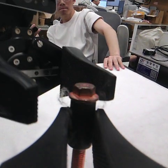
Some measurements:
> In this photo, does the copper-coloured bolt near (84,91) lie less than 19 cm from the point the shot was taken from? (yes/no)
Yes
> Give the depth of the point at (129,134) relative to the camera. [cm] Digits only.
36.9
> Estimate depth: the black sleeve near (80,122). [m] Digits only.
0.109
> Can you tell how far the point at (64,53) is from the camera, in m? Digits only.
0.165
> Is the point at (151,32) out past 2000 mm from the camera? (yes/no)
Yes
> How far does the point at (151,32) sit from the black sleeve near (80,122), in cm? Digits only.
269.2
